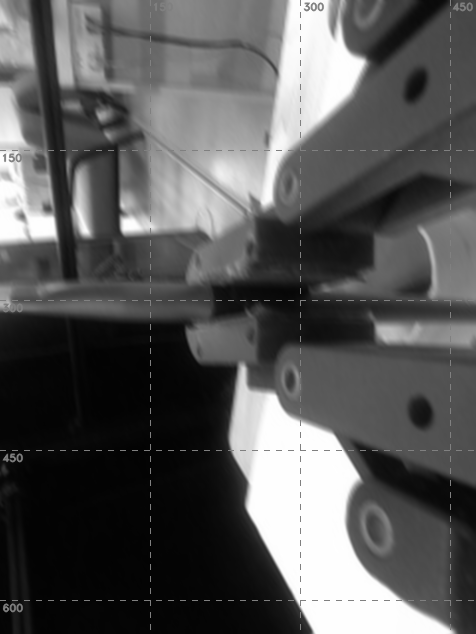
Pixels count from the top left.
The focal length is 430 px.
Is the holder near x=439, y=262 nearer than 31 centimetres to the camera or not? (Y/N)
Y
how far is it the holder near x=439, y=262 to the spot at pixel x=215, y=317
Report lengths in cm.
Approximately 10.9 centimetres.
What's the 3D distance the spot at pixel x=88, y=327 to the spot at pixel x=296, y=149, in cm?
Looks like 135.0 centimetres.
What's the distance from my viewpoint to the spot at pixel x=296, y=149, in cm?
The depth is 7.4 centimetres.
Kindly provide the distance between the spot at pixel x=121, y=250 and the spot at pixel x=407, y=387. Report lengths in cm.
I get 197.7 centimetres.
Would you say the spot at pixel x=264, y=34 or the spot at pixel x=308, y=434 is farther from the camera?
My answer is the spot at pixel x=264, y=34.
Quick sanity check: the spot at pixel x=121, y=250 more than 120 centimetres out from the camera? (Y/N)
Y
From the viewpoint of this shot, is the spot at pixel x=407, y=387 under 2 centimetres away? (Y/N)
N
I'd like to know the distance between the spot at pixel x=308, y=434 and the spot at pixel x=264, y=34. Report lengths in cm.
roughly 162.9 centimetres
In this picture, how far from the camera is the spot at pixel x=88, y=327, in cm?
The spot at pixel x=88, y=327 sits about 133.6 centimetres away.
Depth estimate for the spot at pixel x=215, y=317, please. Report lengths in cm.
Roughly 10.2 centimetres.
